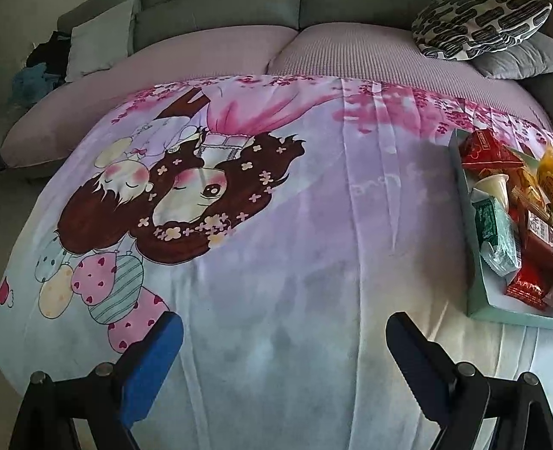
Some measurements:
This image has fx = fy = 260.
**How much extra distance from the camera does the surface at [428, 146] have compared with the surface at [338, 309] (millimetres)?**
I'd say 98 millimetres.

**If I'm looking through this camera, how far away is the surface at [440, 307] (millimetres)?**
Its depth is about 172 millimetres.

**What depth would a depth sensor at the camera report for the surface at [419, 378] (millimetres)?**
71 millimetres or so.

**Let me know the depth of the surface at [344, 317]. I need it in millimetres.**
Roughly 180 millimetres.

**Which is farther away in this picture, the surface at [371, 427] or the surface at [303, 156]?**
Probably the surface at [303, 156].

